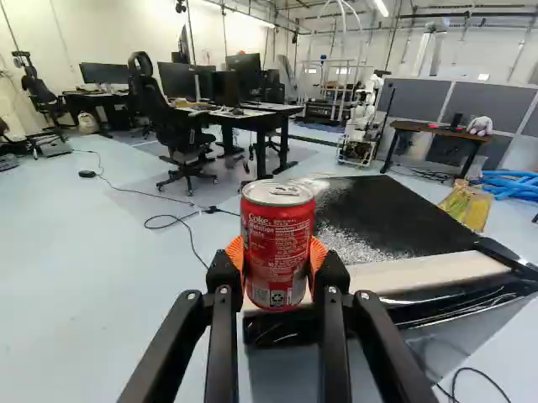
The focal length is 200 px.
the red can @ column 277, row 243 - width: 4.9 centimetres
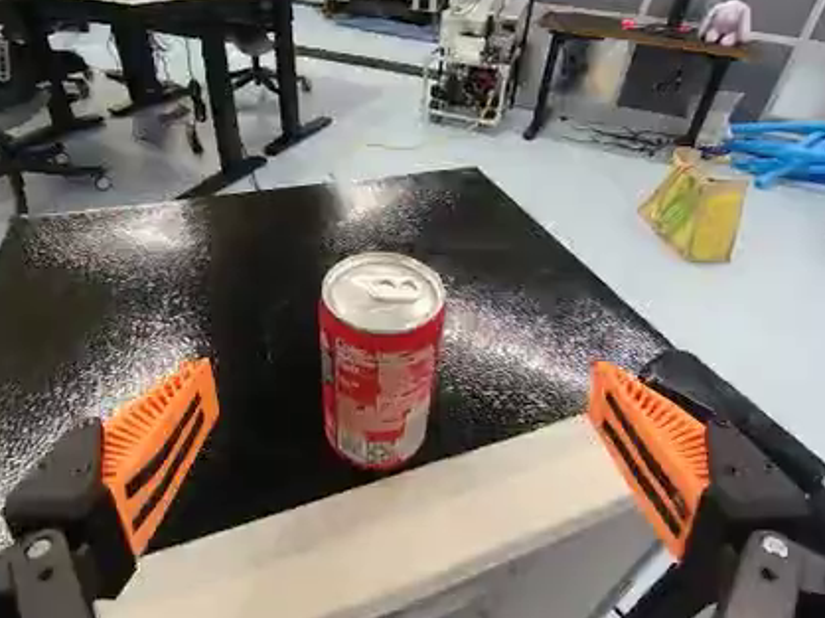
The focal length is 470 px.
the red drink can @ column 383, row 366 - width: 5.2 centimetres
